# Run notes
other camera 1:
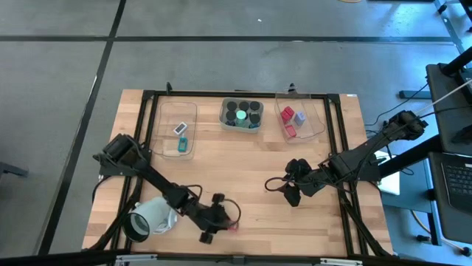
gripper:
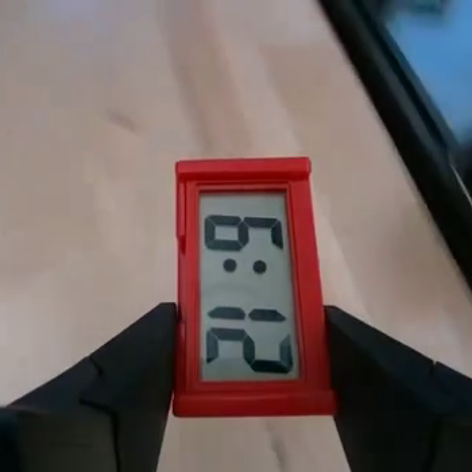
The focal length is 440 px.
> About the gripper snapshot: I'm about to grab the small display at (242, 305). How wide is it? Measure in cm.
Side to side, the width of the small display at (242, 305) is about 3.4 cm.
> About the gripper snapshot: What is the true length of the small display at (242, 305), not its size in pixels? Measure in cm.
The longest measurement of the small display at (242, 305) is around 6.4 cm.
